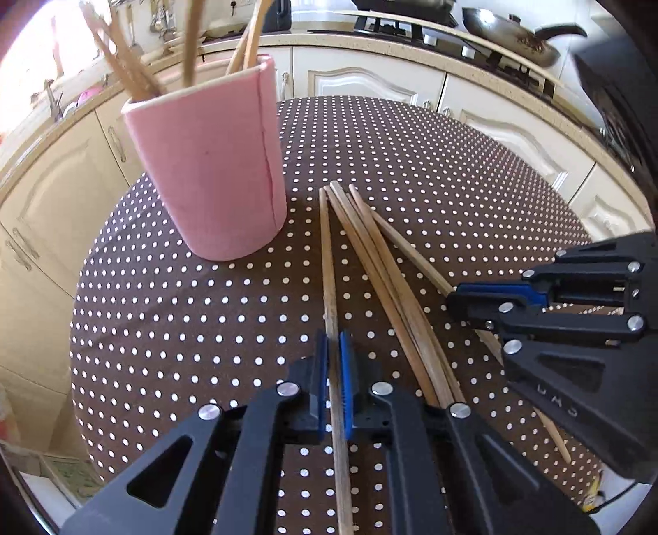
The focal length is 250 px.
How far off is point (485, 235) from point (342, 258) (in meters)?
0.121

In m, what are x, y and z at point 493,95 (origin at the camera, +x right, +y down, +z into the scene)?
(0.334, -0.369, 0.338)

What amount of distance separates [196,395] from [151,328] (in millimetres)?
51

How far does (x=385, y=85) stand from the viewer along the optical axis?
45.6 centimetres

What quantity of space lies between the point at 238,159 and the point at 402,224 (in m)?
0.118

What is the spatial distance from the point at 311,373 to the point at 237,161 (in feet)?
0.311

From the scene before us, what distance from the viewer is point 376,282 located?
145mm

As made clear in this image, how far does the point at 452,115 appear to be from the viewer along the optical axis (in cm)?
43.2

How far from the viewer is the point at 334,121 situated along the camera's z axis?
0.839ft

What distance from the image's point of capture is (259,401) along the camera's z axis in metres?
0.072

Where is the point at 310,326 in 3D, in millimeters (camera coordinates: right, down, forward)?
(-10, 27, 130)

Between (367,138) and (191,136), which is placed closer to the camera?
(191,136)

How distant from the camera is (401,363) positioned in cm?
12.3

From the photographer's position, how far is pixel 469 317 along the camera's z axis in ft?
0.384

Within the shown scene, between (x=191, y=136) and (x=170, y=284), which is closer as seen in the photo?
(x=191, y=136)

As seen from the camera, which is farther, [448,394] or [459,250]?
[459,250]

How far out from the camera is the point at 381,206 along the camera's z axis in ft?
0.591
